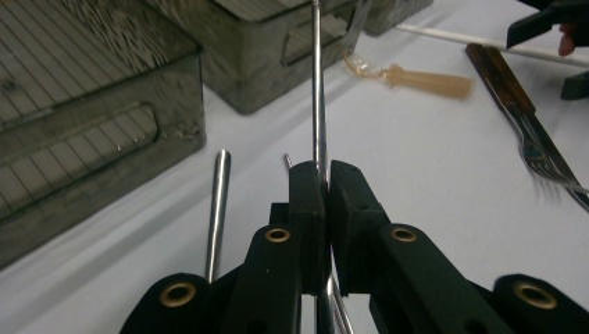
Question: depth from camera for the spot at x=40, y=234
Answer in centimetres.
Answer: ~15.1 centimetres

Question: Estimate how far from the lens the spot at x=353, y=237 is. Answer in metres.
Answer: ~0.078 metres

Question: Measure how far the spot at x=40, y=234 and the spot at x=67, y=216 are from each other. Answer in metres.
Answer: ~0.014 metres

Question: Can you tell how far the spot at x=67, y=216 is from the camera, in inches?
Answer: ~6.2 inches

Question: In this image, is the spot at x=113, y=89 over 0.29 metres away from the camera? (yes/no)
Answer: no

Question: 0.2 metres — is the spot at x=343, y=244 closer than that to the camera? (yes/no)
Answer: yes

